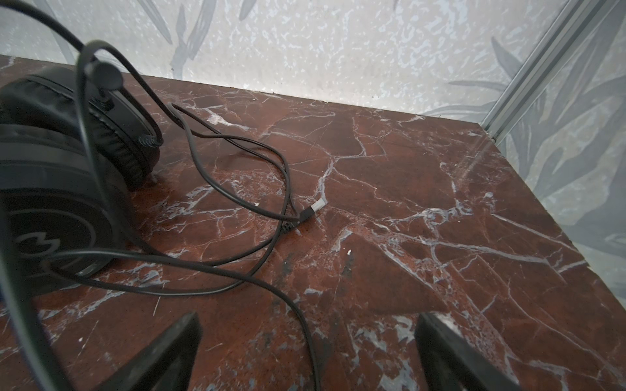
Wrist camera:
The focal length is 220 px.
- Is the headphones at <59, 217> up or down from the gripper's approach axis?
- up
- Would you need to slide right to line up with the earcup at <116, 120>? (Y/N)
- N
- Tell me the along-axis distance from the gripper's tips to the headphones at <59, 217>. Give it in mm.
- 45 mm
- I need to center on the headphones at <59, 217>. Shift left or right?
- left
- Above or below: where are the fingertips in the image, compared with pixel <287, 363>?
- above
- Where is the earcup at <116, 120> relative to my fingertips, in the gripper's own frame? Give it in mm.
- left 133 mm / up 63 mm / forward 105 mm
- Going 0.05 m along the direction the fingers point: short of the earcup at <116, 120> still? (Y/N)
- Y
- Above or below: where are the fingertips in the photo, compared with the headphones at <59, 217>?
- below
